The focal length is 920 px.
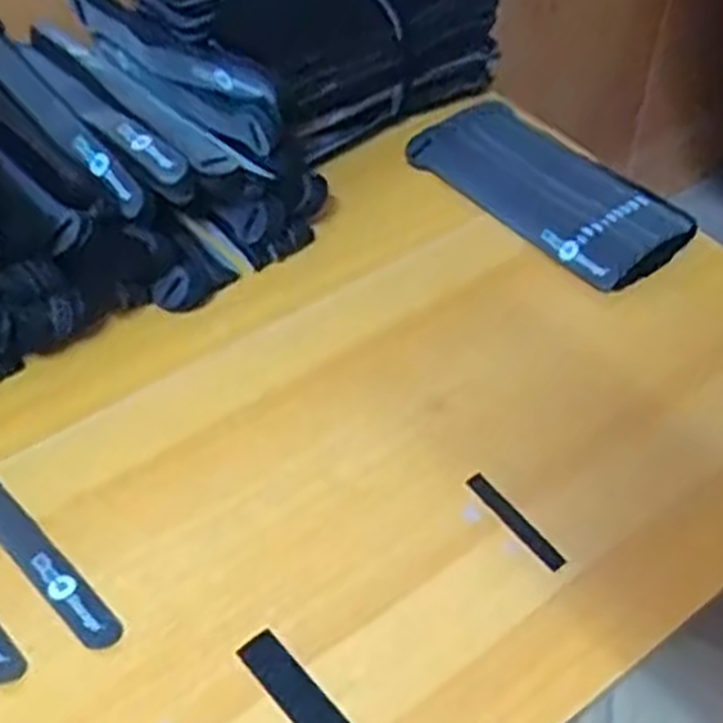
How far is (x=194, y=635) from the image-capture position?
0.437 metres

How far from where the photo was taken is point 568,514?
1.560 ft

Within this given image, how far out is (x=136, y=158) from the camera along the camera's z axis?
57.4 cm

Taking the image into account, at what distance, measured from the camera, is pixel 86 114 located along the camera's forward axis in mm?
597

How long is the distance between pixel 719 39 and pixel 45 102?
0.857m

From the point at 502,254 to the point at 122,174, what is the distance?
24.3 cm

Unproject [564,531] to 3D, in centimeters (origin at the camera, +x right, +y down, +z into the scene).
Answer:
(10.6, 8.9, 46.8)

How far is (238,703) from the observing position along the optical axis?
16.26 inches

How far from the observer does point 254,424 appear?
1.699 feet

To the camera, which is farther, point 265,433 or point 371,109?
point 371,109

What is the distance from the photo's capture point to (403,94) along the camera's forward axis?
26.71 inches

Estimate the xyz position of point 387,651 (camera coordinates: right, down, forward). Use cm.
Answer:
(1.2, 13.8, 42.5)

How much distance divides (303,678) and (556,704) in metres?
0.119

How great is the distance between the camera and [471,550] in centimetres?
46.1

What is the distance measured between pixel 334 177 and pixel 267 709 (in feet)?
1.259

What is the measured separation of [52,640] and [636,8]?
102.4cm

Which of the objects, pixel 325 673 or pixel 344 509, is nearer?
pixel 325 673

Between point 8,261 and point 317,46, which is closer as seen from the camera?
point 8,261

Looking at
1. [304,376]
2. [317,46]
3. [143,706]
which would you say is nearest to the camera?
[143,706]

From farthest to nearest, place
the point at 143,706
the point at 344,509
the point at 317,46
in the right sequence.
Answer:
the point at 317,46
the point at 344,509
the point at 143,706

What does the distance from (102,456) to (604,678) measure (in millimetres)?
291

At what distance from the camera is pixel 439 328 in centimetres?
56.8

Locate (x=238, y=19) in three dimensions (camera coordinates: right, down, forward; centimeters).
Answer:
(-8.3, -23.2, 67.3)
